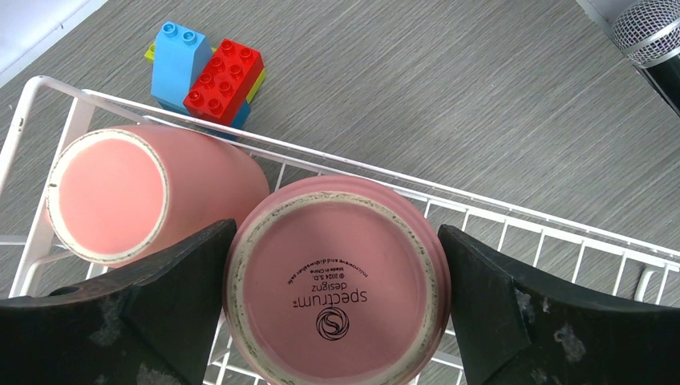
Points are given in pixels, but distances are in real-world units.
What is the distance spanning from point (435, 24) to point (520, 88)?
8.8 cm

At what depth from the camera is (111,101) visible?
0.19 m

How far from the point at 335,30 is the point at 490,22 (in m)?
0.13

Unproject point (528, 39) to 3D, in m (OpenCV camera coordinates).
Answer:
(0.153, -0.126, 0.282)

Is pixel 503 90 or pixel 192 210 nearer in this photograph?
pixel 192 210

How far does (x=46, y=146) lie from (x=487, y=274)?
37.3 cm

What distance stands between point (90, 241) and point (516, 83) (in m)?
0.30

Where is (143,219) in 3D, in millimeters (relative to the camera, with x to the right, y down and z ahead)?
(-83, 11, 143)

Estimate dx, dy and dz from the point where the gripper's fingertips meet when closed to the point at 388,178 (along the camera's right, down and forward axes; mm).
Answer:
(41, -29, 133)

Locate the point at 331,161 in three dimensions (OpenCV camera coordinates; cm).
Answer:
(-0.9, -2.6, 28.6)

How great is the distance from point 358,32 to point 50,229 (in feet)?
0.84

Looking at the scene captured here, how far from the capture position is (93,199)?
0.477ft

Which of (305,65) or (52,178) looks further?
(305,65)

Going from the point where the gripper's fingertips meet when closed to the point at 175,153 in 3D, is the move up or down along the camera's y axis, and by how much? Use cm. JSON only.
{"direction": "up", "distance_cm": 3.4}

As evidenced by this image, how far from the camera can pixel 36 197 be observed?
30.4 centimetres

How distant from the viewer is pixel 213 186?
16.5cm

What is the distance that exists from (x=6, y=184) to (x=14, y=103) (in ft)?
0.24

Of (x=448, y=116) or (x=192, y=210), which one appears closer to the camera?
(x=192, y=210)

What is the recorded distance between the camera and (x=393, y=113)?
0.937 feet

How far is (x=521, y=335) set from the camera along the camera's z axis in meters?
0.08

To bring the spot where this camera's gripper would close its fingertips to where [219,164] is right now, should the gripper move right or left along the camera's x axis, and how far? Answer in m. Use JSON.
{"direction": "left", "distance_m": 0.060}

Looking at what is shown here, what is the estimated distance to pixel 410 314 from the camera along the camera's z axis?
12.1 cm

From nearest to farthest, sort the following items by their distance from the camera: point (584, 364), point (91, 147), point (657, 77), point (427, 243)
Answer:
point (584, 364)
point (427, 243)
point (91, 147)
point (657, 77)

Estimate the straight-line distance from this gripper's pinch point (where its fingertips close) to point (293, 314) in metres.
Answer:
0.04

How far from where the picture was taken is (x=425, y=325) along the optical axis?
0.12m

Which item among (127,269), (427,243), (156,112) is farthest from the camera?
(156,112)

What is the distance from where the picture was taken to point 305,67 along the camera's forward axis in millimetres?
292
